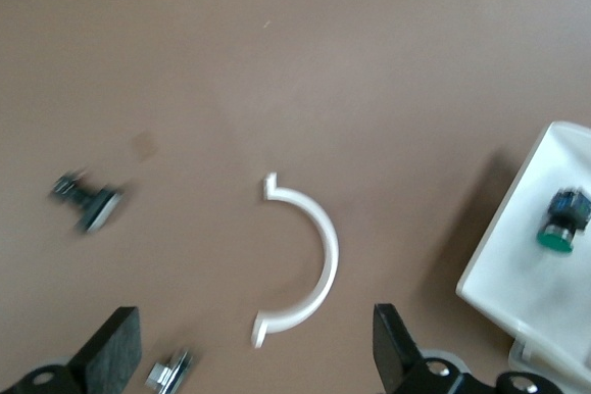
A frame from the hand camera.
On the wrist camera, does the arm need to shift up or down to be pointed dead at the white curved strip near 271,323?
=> down
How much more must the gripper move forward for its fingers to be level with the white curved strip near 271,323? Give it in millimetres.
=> 291
